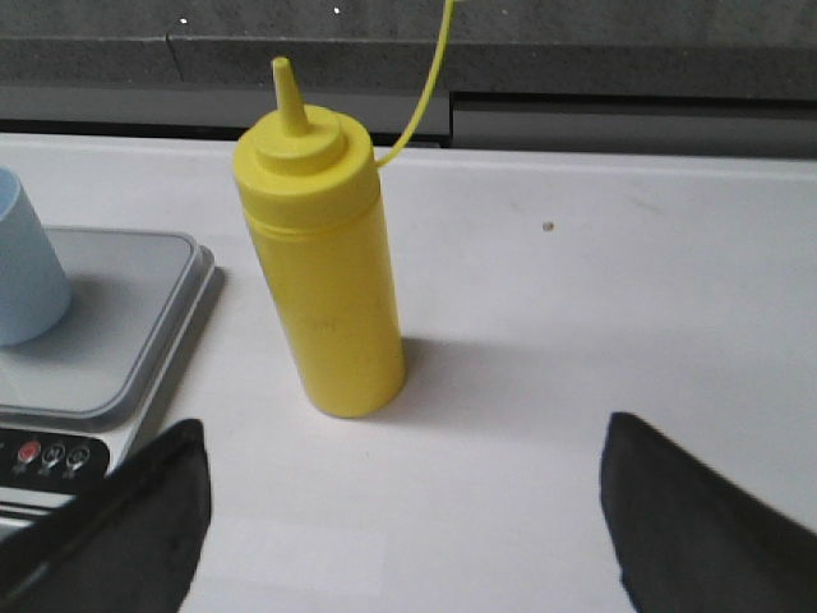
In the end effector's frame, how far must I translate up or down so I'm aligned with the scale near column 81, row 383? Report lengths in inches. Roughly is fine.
Down 4 in.
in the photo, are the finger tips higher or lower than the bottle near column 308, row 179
Lower.
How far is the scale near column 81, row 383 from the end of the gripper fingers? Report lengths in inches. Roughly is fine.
12 in.
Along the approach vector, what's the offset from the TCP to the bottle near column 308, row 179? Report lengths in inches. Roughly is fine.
6 in.
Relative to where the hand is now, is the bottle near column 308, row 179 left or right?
Left.
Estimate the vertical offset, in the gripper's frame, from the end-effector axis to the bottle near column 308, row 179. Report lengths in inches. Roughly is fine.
Up 1 in.
